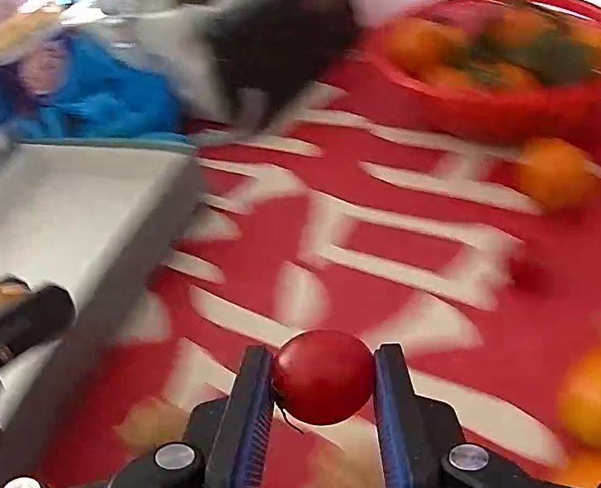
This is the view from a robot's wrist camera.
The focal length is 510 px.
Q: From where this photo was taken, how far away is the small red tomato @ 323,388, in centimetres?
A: Roughly 11 centimetres from the viewpoint.
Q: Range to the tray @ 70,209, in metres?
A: That's 0.35 metres.
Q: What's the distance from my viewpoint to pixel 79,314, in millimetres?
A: 228 millimetres, roughly.
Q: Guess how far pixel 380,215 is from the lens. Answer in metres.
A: Its depth is about 0.27 metres.
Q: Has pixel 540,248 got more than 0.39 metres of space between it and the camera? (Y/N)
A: N.
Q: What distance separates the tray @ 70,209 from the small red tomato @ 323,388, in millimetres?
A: It comes to 306 millimetres.
